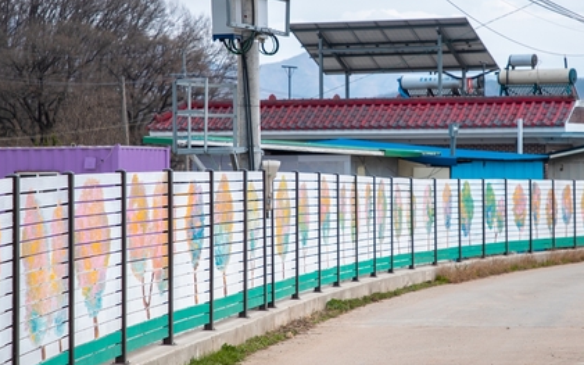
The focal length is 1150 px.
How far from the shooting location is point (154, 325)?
11717 millimetres

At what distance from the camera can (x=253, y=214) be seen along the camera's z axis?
15224 millimetres

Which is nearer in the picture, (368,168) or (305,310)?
(305,310)

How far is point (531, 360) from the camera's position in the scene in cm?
1311

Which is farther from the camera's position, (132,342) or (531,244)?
(531,244)

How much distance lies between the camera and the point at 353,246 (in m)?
21.1

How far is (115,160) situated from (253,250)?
12352 millimetres

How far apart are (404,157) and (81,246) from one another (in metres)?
29.9

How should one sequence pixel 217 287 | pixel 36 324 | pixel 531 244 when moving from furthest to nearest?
pixel 531 244, pixel 217 287, pixel 36 324

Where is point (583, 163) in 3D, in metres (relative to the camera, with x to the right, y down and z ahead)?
(10.93, -0.72, 43.52)

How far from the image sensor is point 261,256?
51.3ft

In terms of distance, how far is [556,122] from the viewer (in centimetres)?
4438

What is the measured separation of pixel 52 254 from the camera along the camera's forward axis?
358 inches

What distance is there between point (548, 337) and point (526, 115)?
3121cm

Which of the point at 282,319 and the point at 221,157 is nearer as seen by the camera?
the point at 282,319

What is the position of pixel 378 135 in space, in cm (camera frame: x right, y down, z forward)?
(349, -191, 4709)

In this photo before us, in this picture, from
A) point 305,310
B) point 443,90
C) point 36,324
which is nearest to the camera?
point 36,324

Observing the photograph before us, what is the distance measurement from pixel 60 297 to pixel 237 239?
536cm

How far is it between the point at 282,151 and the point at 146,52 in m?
39.4

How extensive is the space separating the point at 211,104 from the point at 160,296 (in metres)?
37.4

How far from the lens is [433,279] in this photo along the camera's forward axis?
2497cm

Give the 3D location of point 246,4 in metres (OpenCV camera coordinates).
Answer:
(-0.67, -2.57, 16.85)

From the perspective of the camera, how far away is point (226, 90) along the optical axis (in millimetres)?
73023
